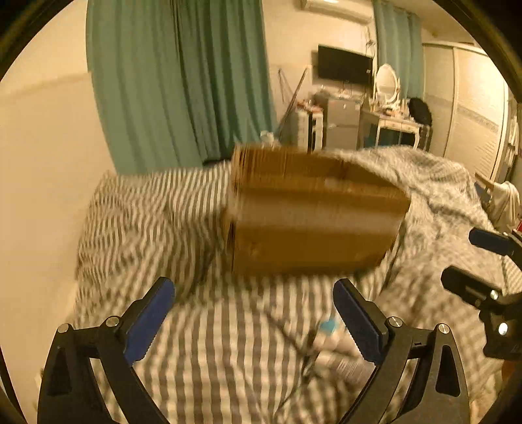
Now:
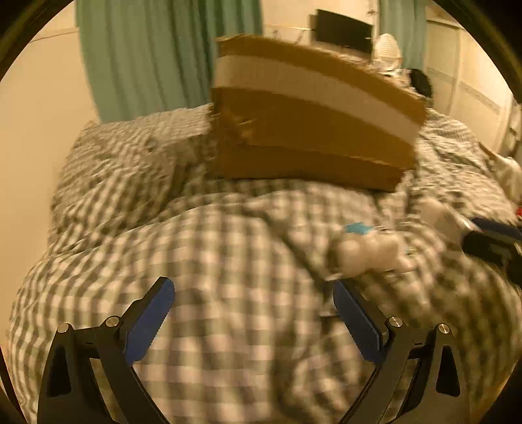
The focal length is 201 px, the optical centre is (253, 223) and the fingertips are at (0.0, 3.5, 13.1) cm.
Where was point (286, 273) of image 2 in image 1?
[280, 350]
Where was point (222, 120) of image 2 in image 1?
[237, 245]
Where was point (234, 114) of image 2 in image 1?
[245, 242]
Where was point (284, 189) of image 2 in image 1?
[282, 285]
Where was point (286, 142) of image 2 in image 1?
[284, 257]
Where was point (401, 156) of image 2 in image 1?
[381, 244]
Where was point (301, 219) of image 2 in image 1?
[293, 312]
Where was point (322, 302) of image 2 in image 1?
[303, 366]
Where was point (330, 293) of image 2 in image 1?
[309, 361]
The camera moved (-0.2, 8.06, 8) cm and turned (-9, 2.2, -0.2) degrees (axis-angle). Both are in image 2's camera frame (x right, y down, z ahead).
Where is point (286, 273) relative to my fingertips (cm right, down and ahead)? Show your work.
Same point in image 1: (280, 350)
Lens distortion: too large to triangulate
Depth by eye ≈ 14.5 cm
Right of the camera ≈ 2.5 cm
Down from the camera ≈ 3.7 cm
From the fingertips = (right, down, depth) - fingertips = (2.5, 3.7, 14.5) - (0.0, 3.5, 13.1) = (2.5, 0.2, 1.4) cm
If I closed now, would that point be between the fingertips? maybe
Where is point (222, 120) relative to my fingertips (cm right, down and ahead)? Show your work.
Same point in image 1: (237, 245)
Lens distortion: too large to triangulate
Depth by eye ≈ 15.7 cm
Right of the camera ≈ -2.7 cm
Down from the camera ≈ -9.0 cm
From the fingertips = (right, down, depth) - fingertips = (-2.7, -9.0, 15.7) - (0.0, 3.5, 13.1) = (-2.7, -12.5, 2.6) cm
If I closed now, would that point be between the fingertips? no
